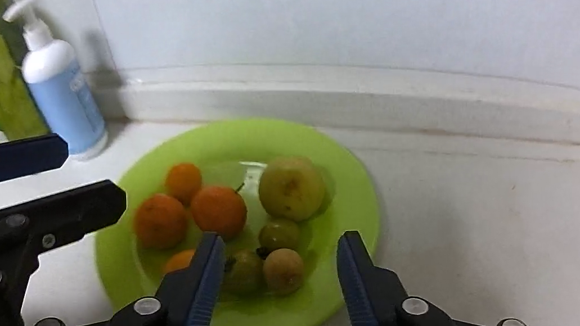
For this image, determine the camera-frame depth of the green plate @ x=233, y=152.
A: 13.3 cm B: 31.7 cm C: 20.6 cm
B
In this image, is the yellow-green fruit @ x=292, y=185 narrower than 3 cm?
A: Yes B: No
B
